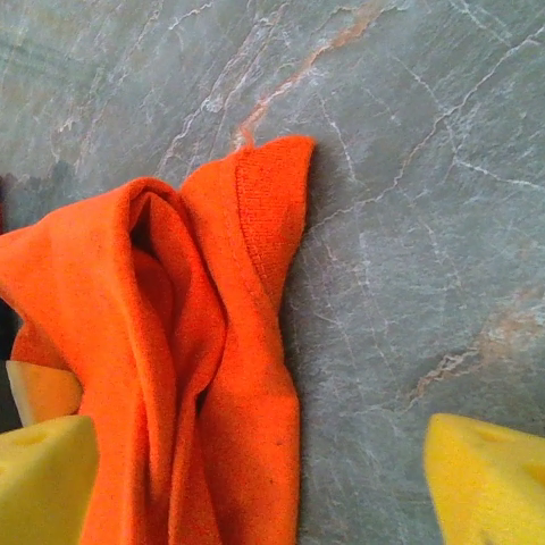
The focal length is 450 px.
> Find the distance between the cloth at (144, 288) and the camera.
The cloth at (144, 288) sits about 150 millimetres away.
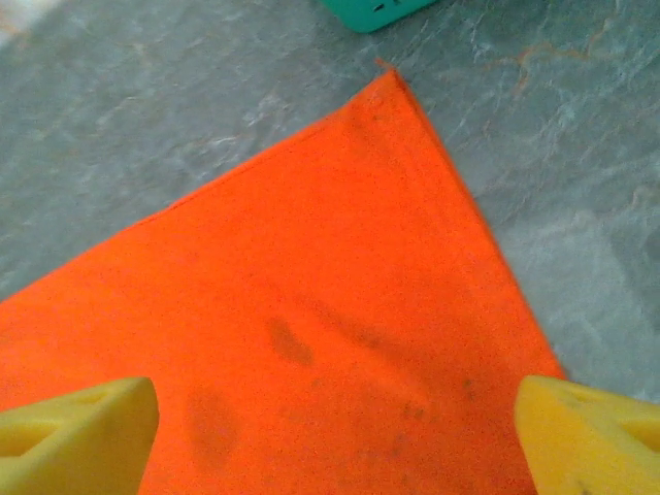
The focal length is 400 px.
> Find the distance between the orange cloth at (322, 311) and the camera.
The orange cloth sits about 198 millimetres away.
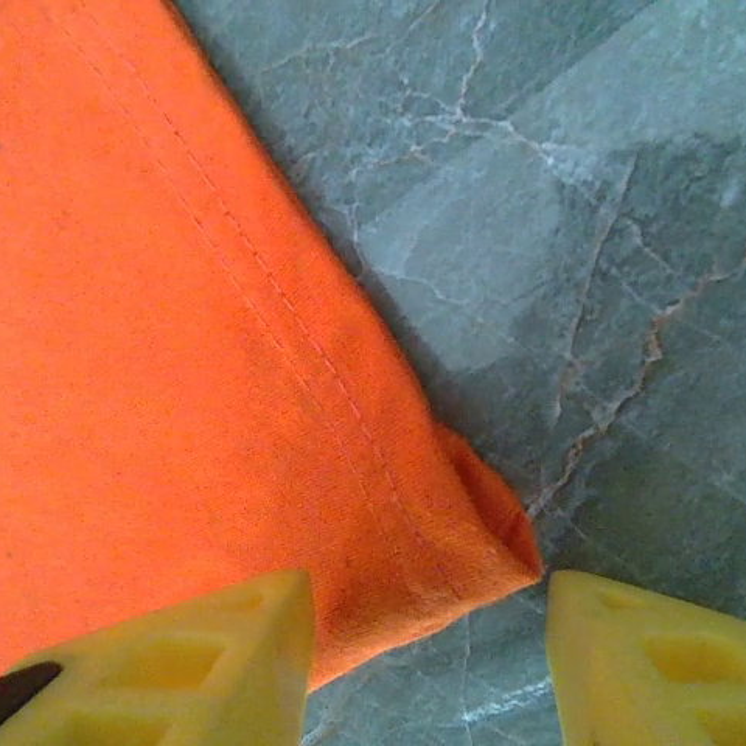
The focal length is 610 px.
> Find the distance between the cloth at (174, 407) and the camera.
The cloth sits about 109 millimetres away.
